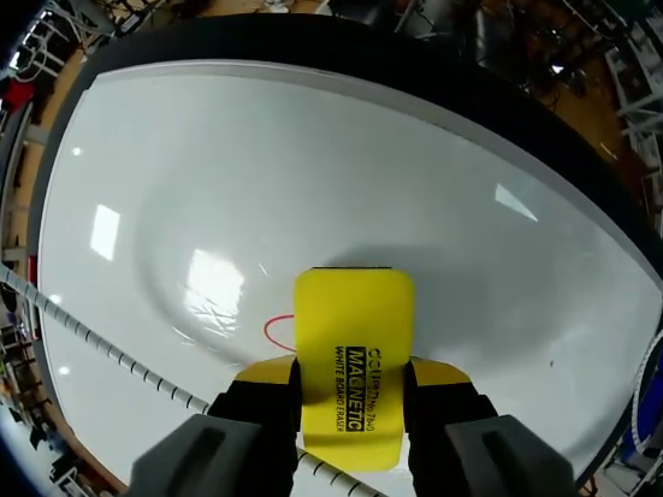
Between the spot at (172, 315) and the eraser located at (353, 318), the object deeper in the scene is the spot at (172, 315).
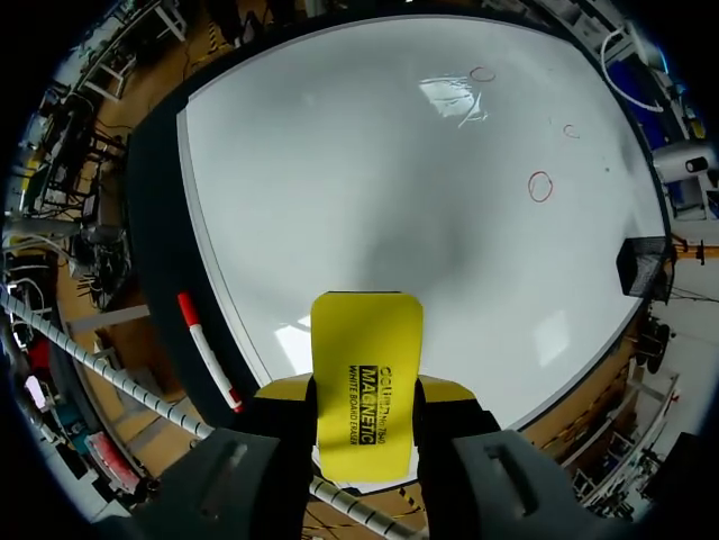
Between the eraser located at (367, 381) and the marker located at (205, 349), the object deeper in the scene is the marker.
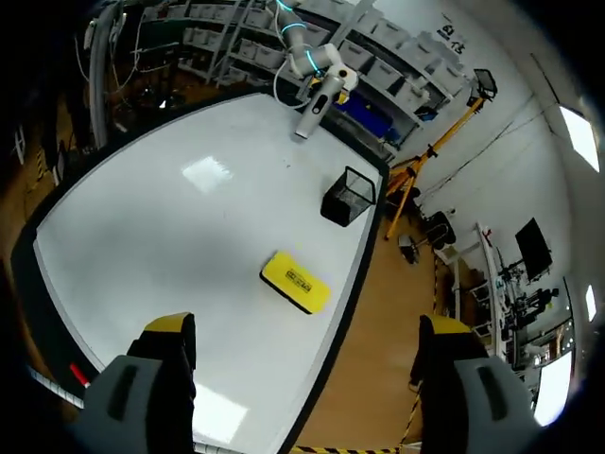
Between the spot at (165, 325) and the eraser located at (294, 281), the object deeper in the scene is the eraser located at (294, 281).
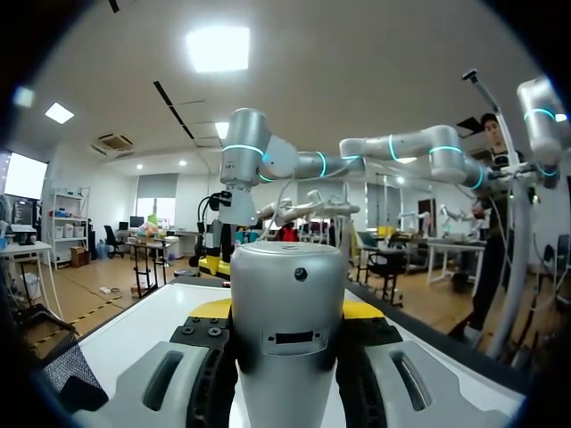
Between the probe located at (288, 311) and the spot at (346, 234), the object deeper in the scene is the spot at (346, 234).
